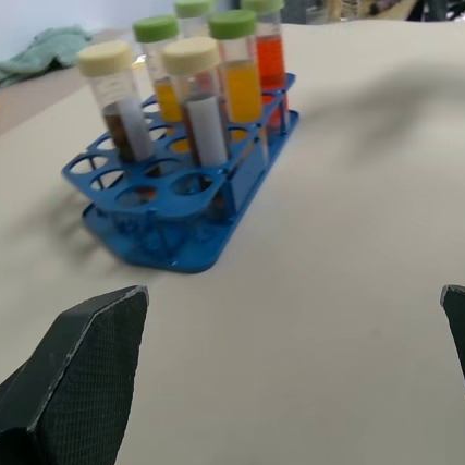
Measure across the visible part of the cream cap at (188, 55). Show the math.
Actual size ≈ 3.3 cm
Opposite edges: (162, 61), (218, 50)
Apparent size = √((218 - 162)² + (61 - 50)²) = 57 px
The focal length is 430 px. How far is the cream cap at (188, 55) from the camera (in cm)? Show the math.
Depth = focal length × actual size / apparent size = 430 × 3.3 / 57 = 24.9 cm
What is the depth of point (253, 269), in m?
0.266
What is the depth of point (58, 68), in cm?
70.4
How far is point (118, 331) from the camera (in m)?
0.084
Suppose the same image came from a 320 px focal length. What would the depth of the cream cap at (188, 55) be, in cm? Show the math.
Depth = focal length × actual size / apparent size = 320 × 3.3 / 57 = 18.5 cm
